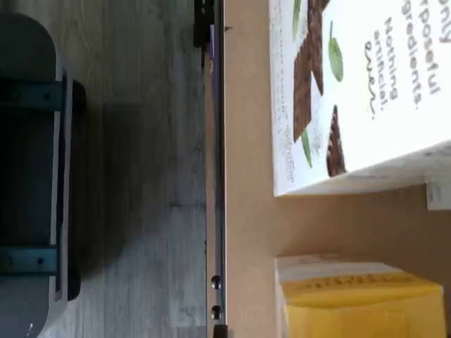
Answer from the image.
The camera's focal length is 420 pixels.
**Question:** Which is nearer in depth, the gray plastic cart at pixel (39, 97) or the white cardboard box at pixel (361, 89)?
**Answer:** the white cardboard box

